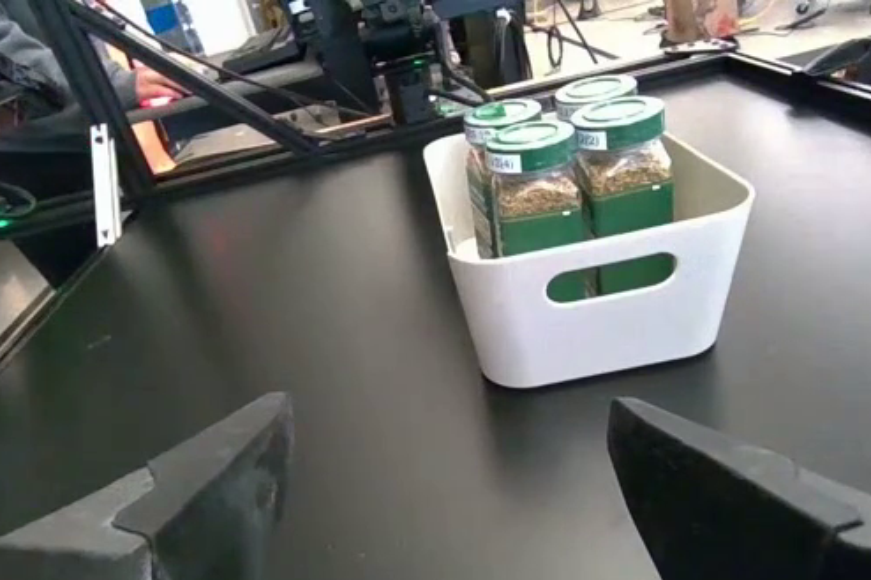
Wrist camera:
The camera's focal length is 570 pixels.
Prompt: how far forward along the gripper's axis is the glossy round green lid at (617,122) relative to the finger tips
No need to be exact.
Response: 19 cm

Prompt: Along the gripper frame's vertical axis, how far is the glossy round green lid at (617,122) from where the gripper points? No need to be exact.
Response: 5 cm up

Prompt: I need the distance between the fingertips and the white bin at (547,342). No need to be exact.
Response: 18 cm

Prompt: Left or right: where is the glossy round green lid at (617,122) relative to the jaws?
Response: Right

